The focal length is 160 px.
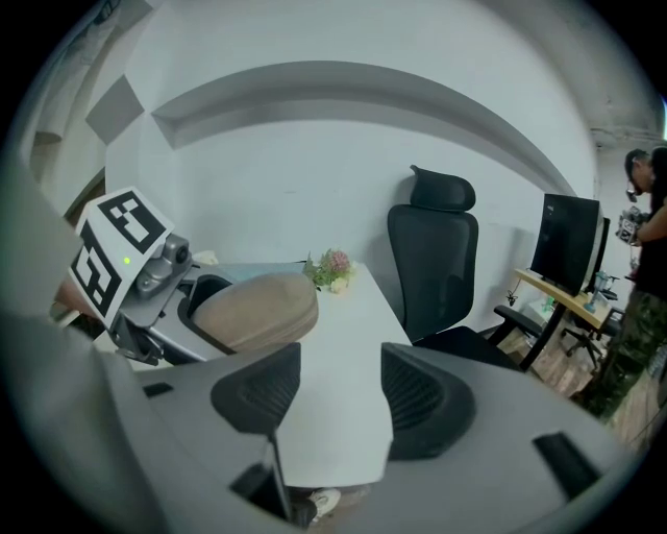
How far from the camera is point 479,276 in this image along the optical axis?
33.37 inches

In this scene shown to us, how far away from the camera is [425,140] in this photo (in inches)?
21.15

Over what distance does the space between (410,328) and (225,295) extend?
0.64m

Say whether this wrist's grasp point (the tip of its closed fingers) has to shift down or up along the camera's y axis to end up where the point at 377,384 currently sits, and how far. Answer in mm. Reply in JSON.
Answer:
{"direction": "down", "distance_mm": 128}

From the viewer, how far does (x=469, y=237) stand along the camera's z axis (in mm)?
615

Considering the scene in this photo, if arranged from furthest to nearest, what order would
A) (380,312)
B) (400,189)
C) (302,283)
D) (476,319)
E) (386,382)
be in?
1. (476,319)
2. (400,189)
3. (380,312)
4. (302,283)
5. (386,382)

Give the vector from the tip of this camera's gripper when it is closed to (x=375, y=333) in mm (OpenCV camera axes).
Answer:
(86, 87, 196)

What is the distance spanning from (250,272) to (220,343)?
322 mm

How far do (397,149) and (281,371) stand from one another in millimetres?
779

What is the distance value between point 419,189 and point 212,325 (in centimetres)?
63.9

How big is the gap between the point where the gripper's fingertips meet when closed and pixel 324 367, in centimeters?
17.2

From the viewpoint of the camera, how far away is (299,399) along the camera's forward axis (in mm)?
180

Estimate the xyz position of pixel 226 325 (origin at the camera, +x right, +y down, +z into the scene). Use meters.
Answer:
(-0.093, 0.051, 0.112)

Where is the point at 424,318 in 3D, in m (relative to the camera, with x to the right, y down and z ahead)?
(0.371, 0.227, 0.599)

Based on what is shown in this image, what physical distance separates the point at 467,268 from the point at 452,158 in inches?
21.30

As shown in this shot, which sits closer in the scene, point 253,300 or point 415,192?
point 253,300

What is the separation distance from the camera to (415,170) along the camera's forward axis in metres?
0.50

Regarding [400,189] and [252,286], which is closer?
[252,286]

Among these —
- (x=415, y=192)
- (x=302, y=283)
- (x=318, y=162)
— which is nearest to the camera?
(x=302, y=283)

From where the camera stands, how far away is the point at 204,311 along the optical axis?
118mm

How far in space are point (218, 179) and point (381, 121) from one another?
729 millimetres

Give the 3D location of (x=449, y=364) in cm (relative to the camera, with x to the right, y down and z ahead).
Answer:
(6.2, 5.4, 6.7)

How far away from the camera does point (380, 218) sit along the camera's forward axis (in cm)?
65.8

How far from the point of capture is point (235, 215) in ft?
1.95

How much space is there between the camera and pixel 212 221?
590 millimetres

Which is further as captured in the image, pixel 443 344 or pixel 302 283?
pixel 443 344

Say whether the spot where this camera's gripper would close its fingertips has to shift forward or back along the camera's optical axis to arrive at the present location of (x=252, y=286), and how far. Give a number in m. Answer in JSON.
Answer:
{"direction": "forward", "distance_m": 0.028}
